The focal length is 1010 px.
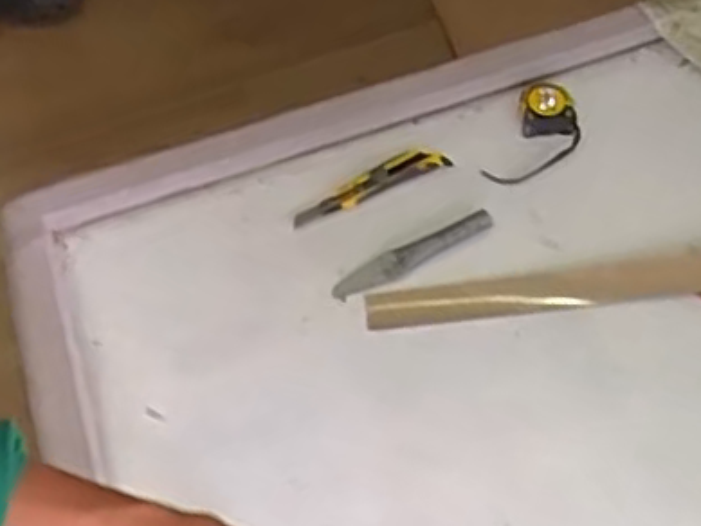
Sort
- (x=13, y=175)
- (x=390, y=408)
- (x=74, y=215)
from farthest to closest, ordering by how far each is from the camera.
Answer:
(x=13, y=175), (x=74, y=215), (x=390, y=408)

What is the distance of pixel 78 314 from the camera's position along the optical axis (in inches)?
46.23

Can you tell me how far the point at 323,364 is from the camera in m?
1.137

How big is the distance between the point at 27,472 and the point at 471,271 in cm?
77.4

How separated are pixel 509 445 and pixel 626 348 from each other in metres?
0.171

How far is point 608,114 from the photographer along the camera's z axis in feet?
4.211

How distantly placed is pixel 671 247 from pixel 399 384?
0.351 m

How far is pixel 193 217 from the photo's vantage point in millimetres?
1240

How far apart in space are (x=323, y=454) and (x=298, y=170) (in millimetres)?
362

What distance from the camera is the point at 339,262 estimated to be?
1196 mm

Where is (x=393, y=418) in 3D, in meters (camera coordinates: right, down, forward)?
(0.046, 0.164, 1.093)

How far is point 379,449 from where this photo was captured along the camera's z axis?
3.508ft

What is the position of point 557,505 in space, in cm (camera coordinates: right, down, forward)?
(20.5, 23.8, 101.9)

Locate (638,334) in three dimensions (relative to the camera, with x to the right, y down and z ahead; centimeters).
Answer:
(31.6, 7.7, 111.1)

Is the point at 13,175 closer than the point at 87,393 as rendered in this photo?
No

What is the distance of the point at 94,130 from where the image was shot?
1826mm

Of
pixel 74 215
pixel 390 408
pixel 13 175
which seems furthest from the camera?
pixel 13 175

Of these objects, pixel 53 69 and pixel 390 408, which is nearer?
pixel 390 408

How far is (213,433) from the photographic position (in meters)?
1.096

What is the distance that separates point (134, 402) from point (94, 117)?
0.876 meters

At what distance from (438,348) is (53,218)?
18.95 inches

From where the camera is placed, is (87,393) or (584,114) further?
(584,114)

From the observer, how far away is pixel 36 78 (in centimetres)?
192.6
